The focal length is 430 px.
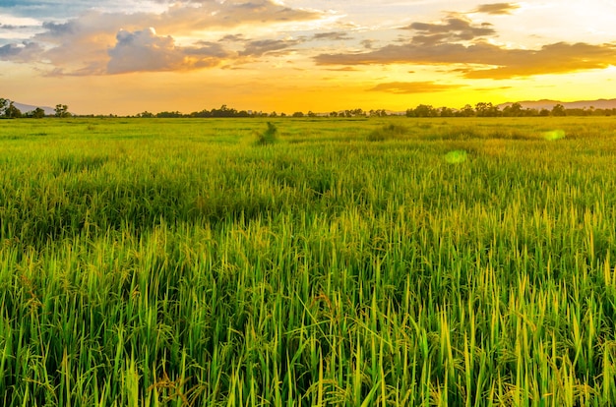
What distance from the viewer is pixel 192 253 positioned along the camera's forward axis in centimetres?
260

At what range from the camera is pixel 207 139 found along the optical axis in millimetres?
17109

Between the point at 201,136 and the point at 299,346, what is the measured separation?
60.7 ft

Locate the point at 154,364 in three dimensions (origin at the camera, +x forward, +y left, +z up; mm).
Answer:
(1594, 572, -602)

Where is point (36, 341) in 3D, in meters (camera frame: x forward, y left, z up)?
(1.73, 1.10, -0.56)

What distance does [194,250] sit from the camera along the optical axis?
2.86 m

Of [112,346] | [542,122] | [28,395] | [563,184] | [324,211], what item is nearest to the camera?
[28,395]

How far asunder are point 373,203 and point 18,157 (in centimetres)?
688

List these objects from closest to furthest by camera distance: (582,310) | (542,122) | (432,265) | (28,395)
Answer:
(28,395)
(582,310)
(432,265)
(542,122)

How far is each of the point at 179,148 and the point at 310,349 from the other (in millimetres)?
9572

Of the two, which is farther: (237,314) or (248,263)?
(248,263)

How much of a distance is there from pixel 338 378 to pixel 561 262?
1.95m

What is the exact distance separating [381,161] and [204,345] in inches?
261

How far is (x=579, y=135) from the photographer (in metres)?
17.5

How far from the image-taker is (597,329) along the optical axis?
1.87m

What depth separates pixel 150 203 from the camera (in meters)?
4.78

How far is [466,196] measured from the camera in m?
5.16

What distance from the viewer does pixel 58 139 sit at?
647 inches

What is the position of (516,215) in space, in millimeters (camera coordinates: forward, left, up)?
(3756, -1834, -108)

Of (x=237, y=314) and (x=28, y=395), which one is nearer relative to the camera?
(x=28, y=395)

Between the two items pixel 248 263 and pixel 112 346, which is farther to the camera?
pixel 248 263

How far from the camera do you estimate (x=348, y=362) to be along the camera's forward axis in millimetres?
1461

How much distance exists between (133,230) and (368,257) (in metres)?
2.10
